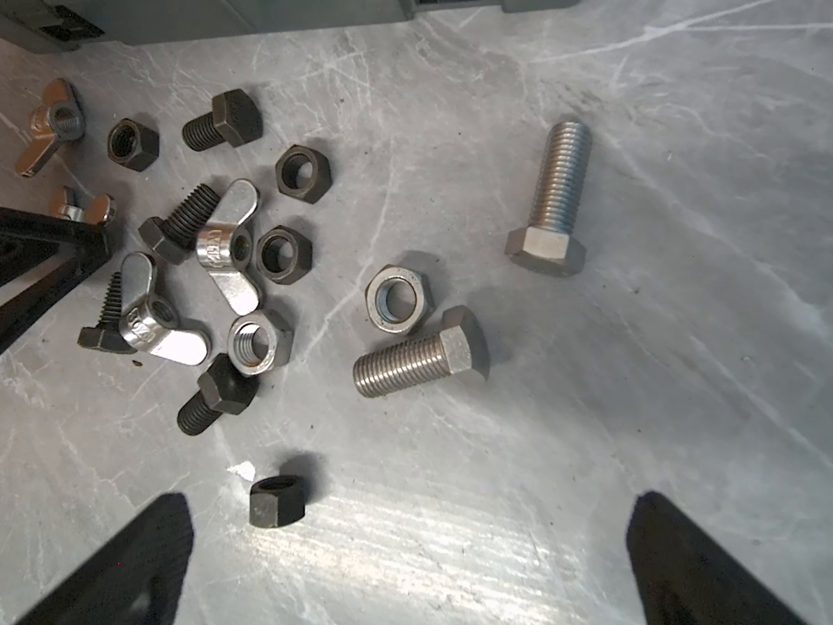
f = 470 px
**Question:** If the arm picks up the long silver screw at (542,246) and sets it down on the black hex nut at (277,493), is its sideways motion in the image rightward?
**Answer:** no

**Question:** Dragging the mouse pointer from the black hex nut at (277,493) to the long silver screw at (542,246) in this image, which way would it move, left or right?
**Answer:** right

